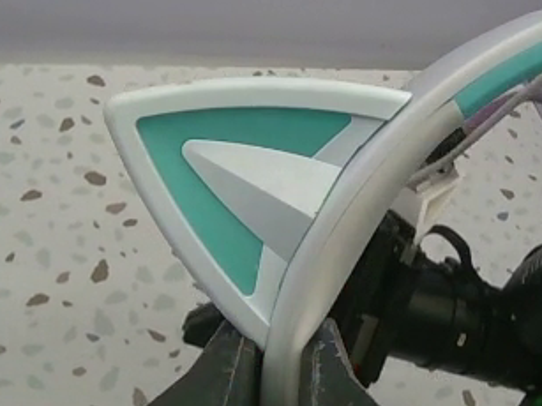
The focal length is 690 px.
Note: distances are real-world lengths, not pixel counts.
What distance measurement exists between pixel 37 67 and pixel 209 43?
0.20m

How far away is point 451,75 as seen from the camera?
111mm

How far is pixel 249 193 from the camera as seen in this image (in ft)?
0.39

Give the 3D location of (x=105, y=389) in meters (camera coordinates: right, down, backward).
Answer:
(-0.136, 0.154, -0.575)

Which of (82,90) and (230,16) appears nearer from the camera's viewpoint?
(82,90)

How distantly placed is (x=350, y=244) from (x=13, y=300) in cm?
53.5

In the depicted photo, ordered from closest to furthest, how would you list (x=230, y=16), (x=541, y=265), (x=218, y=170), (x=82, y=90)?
1. (x=218, y=170)
2. (x=541, y=265)
3. (x=82, y=90)
4. (x=230, y=16)

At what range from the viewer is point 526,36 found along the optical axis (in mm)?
109

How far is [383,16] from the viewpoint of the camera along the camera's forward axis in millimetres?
860

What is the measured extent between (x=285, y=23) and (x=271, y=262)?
0.74 metres

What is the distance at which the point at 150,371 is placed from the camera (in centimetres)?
59.2

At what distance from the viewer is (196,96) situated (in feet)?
0.38

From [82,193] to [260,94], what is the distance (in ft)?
1.92

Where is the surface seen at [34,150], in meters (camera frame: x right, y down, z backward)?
(-0.228, -0.050, -0.685)

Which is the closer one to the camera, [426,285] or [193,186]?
[193,186]

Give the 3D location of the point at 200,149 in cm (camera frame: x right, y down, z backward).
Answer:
(-1.2, -0.9, -11.7)

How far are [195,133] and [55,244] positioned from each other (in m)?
0.55

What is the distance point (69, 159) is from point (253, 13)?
27.3 cm

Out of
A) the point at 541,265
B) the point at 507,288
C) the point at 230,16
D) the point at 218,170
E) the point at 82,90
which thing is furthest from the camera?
the point at 230,16

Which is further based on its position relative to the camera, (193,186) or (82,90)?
(82,90)

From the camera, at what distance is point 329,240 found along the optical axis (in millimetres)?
117

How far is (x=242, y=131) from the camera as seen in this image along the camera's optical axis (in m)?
0.12

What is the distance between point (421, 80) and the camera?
4.59 inches
